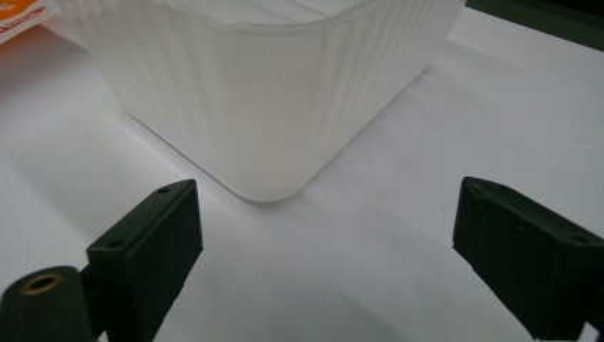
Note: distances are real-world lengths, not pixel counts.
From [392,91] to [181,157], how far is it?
13.3 centimetres

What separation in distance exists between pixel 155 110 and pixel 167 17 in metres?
0.061

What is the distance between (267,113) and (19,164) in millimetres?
137

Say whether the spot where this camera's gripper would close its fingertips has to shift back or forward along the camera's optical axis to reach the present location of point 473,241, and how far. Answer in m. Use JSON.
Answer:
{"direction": "back", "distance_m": 0.027}

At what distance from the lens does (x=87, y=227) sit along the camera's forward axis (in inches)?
5.26

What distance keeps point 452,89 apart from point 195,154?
7.73 inches

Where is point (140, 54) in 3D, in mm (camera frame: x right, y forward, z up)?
(-61, 117, 44)

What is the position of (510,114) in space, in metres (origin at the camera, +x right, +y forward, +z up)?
(0.153, 0.225, 0.041)

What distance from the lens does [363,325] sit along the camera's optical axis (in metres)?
0.120

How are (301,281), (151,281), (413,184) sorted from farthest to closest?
(413,184) > (301,281) > (151,281)

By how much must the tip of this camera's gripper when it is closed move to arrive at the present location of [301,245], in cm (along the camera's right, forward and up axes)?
(-0.9, 2.7, -2.7)

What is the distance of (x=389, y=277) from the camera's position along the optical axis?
0.134 meters

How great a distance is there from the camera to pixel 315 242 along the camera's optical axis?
0.141 metres

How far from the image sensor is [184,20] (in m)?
0.086

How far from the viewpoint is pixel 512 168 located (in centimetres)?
18.8

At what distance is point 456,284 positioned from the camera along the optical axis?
136 mm

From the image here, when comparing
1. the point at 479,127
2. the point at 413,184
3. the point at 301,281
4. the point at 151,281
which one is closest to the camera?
the point at 151,281

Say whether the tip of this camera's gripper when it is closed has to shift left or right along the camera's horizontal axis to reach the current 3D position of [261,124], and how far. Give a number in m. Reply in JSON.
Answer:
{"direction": "left", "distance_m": 0.022}

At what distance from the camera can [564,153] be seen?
0.204m

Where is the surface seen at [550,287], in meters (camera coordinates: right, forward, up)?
(0.051, 0.063, -0.024)

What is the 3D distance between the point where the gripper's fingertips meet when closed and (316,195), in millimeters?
46

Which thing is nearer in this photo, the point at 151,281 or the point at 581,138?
the point at 151,281

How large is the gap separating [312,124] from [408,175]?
84mm

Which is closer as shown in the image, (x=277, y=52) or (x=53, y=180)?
(x=277, y=52)

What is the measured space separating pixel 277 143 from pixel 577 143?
0.224 metres

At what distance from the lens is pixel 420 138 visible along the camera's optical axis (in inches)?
7.70

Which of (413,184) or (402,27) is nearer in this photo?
(402,27)
